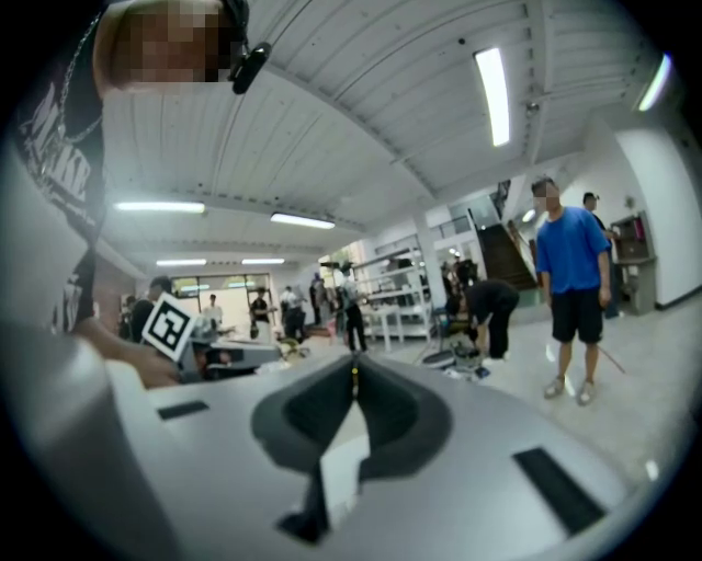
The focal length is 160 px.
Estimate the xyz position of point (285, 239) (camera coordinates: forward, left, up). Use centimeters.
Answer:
(408.8, 189.8, 96.3)

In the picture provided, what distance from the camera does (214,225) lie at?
2.50 metres

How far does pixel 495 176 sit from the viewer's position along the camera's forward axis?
2.16m

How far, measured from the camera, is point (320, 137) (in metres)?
1.47

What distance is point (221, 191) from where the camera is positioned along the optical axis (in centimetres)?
178.2

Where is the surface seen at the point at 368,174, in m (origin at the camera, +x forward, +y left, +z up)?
(2.275, -0.160, 1.544)

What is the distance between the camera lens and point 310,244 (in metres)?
4.97

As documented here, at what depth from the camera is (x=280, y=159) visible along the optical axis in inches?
64.27

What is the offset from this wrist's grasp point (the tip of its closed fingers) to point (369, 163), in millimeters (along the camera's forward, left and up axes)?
(1935, -169, 1625)

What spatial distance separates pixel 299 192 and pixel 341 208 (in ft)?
3.27

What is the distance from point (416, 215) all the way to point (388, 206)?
62.7cm

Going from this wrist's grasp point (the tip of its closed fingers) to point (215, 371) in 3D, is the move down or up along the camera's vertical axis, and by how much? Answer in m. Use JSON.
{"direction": "down", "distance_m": 0.094}

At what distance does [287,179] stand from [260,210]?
2.445ft

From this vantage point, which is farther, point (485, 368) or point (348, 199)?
point (348, 199)

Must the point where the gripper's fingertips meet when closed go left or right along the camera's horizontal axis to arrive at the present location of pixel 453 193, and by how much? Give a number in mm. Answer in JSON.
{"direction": "right", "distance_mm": 1876}

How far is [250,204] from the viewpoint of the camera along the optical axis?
2220mm

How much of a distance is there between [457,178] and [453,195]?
348 mm

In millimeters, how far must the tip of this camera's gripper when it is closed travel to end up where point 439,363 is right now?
2194

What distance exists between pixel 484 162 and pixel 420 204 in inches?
58.05

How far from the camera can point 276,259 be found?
465.9cm

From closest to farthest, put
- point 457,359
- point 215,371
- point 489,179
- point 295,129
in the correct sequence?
1. point 215,371
2. point 295,129
3. point 457,359
4. point 489,179

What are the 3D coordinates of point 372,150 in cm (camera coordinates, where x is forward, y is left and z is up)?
(180.1, -19.0, 160.2)

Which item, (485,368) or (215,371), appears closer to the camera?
(215,371)

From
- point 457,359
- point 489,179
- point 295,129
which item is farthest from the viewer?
point 489,179

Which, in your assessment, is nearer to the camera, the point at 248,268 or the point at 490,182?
the point at 490,182

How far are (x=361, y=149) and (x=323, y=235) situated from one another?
2801 millimetres

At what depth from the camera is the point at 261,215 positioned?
7.843ft
